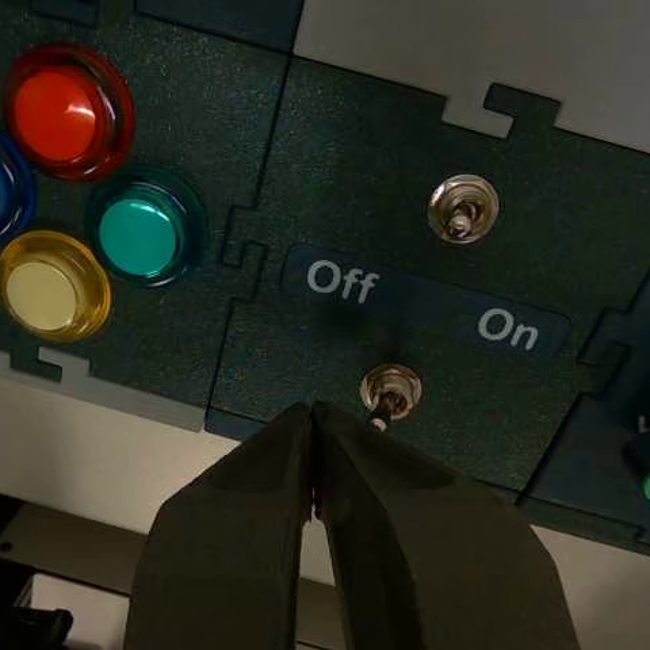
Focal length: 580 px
I'm curious how wide the bottom switch is.
About 1.7 cm
